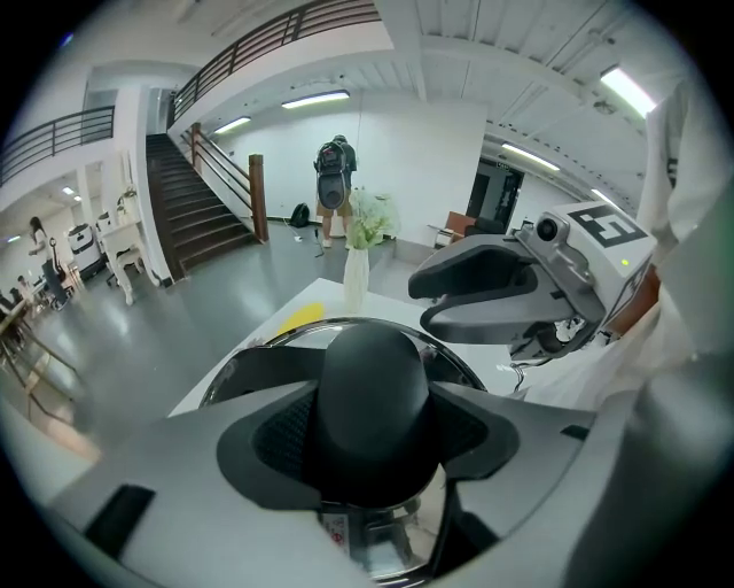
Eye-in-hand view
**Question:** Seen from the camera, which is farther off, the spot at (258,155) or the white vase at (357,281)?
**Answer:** the spot at (258,155)

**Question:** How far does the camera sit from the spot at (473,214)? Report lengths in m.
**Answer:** roughly 5.14 m

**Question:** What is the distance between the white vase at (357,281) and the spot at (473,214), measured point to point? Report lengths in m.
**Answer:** roughly 6.54 m

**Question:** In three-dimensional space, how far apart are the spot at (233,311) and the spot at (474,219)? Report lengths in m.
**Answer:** roughly 3.15 m

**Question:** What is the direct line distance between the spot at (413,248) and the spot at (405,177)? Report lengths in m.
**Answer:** roughly 1.19 m

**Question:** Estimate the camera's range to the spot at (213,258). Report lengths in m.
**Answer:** roughly 1.79 m

